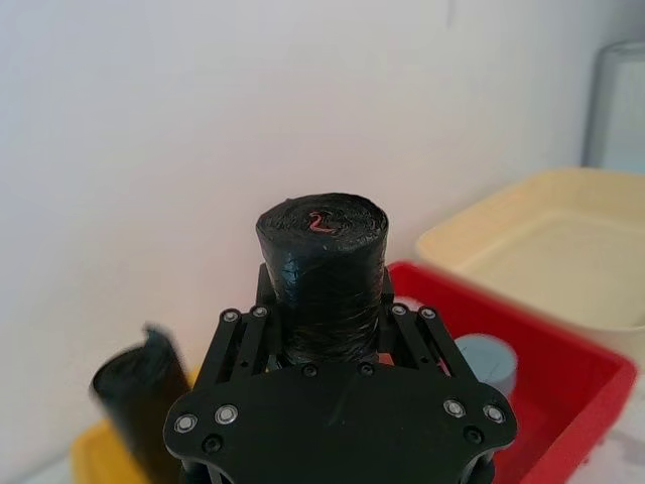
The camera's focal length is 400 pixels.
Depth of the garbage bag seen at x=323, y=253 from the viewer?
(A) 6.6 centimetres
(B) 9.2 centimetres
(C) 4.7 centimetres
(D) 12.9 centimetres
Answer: D
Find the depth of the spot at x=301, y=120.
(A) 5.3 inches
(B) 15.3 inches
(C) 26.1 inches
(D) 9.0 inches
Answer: B
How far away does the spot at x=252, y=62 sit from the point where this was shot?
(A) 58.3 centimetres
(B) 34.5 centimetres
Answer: B
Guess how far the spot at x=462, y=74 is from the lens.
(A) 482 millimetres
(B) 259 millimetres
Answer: A
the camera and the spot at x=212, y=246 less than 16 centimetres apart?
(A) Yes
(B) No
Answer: B
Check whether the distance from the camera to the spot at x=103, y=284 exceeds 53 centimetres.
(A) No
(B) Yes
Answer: A
